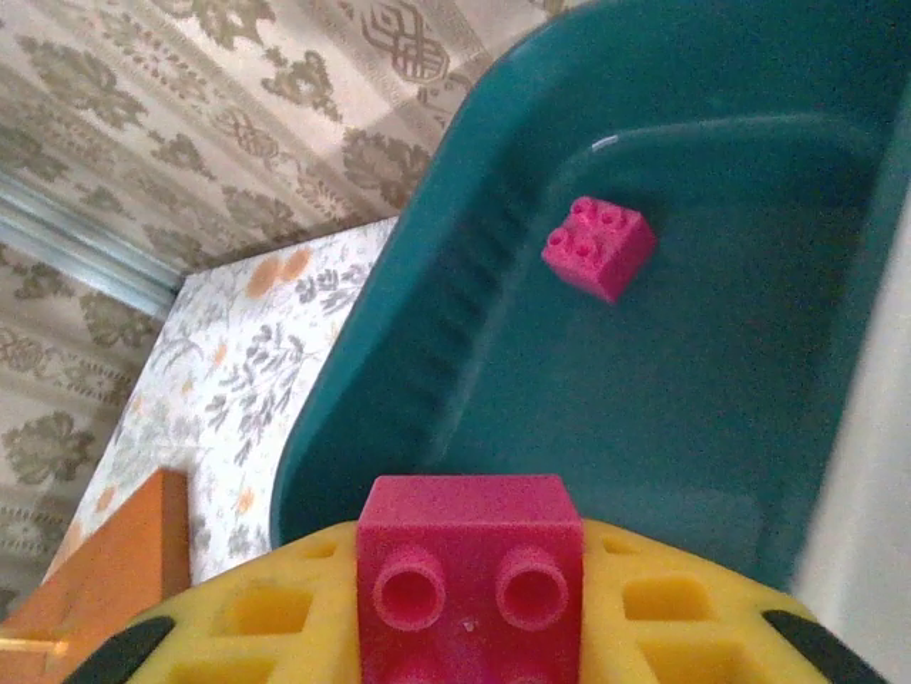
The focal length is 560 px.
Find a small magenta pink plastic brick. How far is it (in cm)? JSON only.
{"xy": [470, 563], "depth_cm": 7.3}
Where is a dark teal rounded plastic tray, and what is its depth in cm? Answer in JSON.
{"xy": [683, 401], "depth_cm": 19.1}
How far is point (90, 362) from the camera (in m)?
0.541
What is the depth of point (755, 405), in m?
0.177
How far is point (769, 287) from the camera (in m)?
0.190
